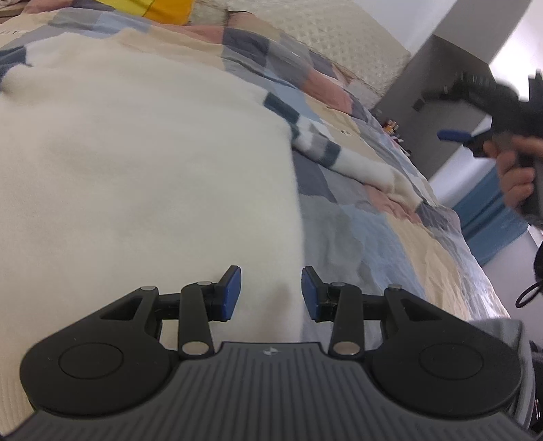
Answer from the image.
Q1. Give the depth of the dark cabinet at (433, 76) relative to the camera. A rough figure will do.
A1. 135 cm

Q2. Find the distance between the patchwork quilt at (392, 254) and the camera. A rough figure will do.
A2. 41 cm

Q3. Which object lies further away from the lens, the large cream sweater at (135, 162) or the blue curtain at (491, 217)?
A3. the blue curtain

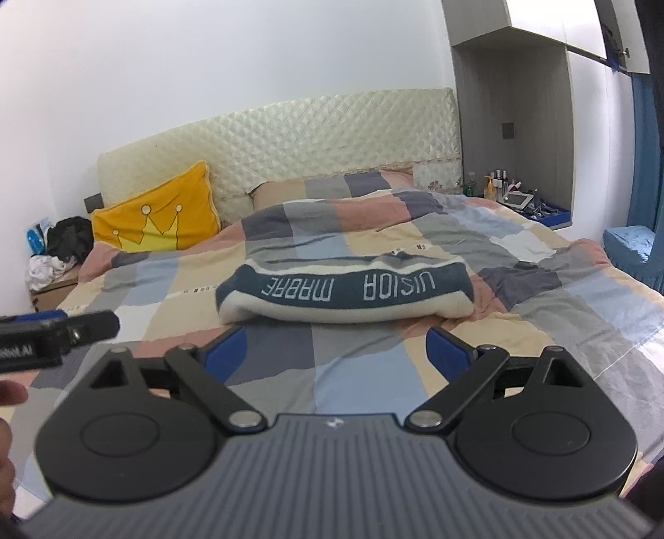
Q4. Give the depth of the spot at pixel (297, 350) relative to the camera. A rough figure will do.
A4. 51 cm

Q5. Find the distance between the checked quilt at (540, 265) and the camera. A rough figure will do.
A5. 65 cm

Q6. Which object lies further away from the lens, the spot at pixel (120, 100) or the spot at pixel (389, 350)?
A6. the spot at pixel (120, 100)

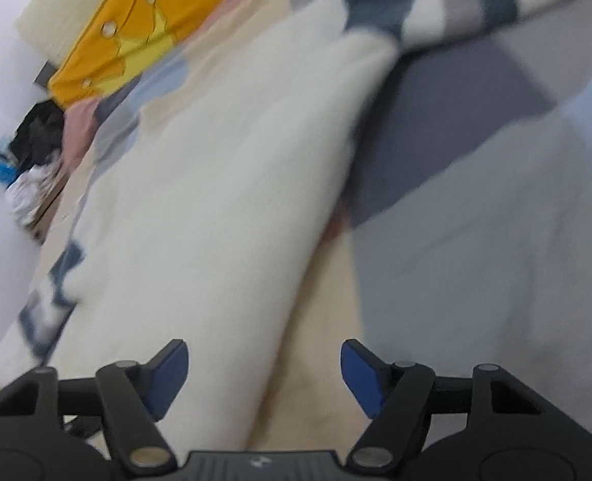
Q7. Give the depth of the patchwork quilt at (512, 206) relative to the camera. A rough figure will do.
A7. 17 cm

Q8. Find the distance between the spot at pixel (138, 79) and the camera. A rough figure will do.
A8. 85 cm

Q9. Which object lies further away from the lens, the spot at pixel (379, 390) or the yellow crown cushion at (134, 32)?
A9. the yellow crown cushion at (134, 32)

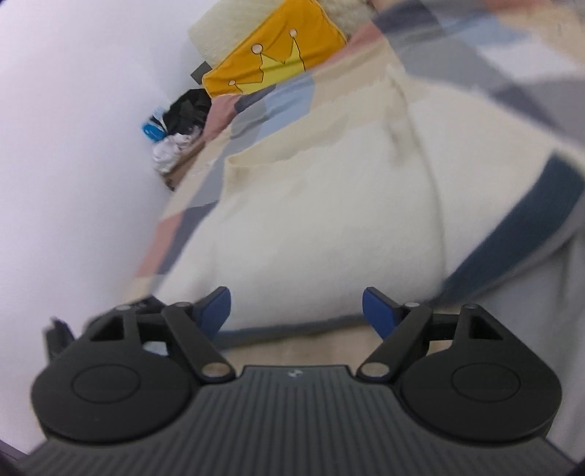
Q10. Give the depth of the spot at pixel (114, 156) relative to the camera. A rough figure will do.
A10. 116 cm

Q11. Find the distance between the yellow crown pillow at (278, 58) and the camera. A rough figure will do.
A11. 90 cm

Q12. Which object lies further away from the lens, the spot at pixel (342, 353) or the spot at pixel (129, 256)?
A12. the spot at pixel (129, 256)

